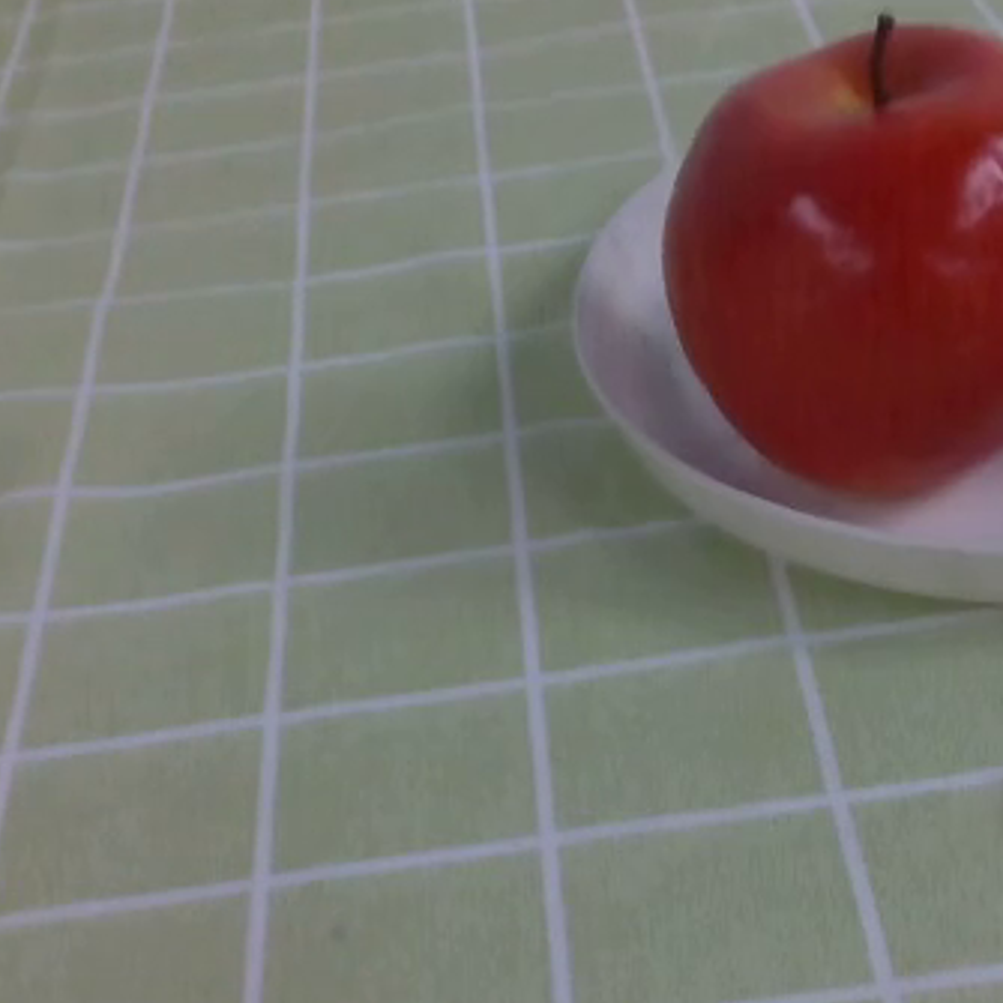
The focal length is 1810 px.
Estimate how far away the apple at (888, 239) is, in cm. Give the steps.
Actual span ≈ 7.7 cm
Edges: (798, 58), (994, 449)
Span in pixels = √((994 − 798)² + (449 − 58)²) = 437 px
Distance = focal length × actual span ÷ span in pixels = 1810 × 7.7 ÷ 437 = 31.9 cm
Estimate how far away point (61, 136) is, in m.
0.52
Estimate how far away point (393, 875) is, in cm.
29.9
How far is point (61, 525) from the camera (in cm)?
38.2
